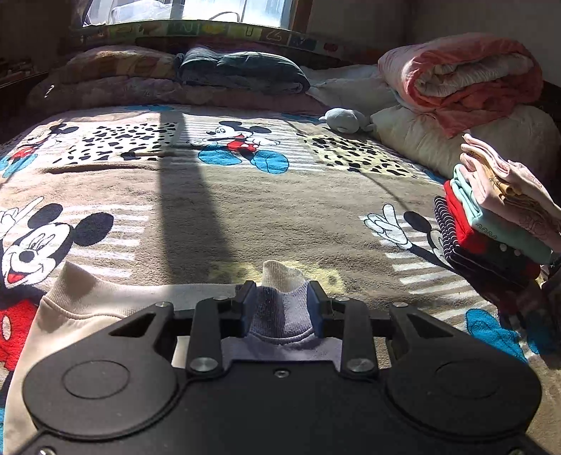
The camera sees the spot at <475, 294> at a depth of 28.6cm.
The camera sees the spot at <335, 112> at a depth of 85.4cm.
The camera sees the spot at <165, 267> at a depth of 24.6cm.
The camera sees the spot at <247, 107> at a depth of 95.8cm.
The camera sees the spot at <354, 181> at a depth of 51.5cm.
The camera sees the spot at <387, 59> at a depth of 85.1cm.
